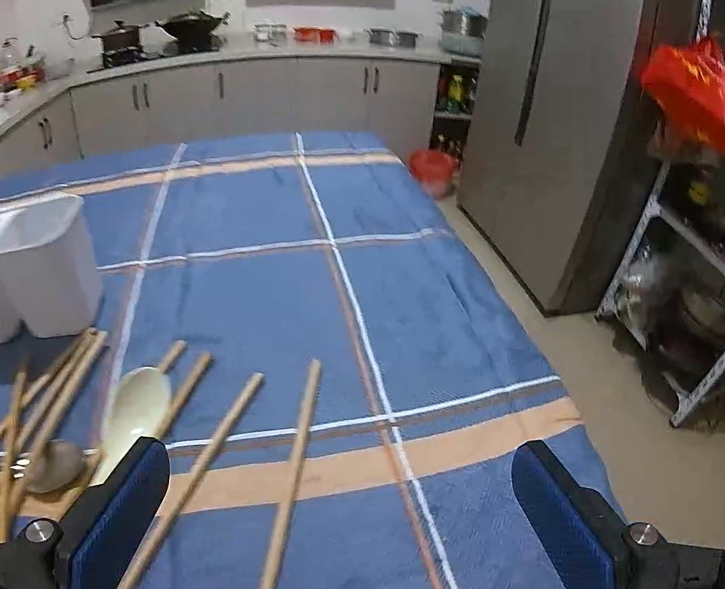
The distance from the camera to pixel (364, 325) is 0.3 metres.
For pixel (95, 341) versus pixel (158, 42), the deeper object is pixel (158, 42).
Out of pixel (272, 244) and pixel (457, 111), closest to the camera is pixel (272, 244).
From the viewpoint of this photo, pixel (230, 2) is 2.0 metres away.
